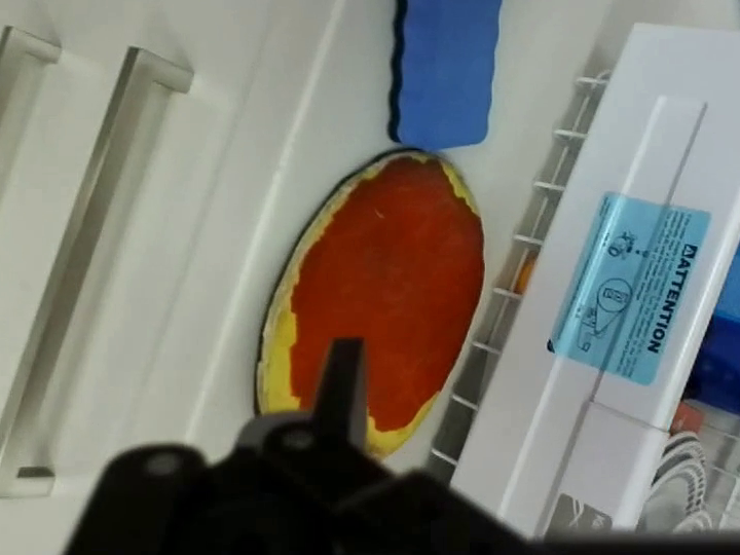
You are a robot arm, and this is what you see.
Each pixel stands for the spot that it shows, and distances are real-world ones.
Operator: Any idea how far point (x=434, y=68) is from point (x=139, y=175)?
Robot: The distance is about 17 centimetres.
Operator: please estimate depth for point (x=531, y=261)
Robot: 47 centimetres.
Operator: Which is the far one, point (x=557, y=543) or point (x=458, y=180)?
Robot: Point (x=458, y=180), it's more distant.
